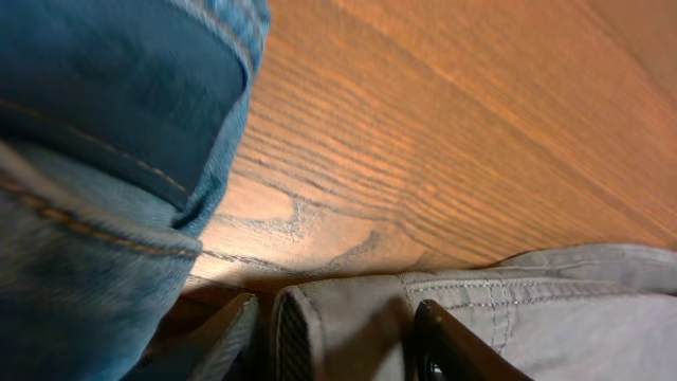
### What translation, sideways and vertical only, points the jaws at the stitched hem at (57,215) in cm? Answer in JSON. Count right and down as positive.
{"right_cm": -6.3, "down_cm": -3.3}

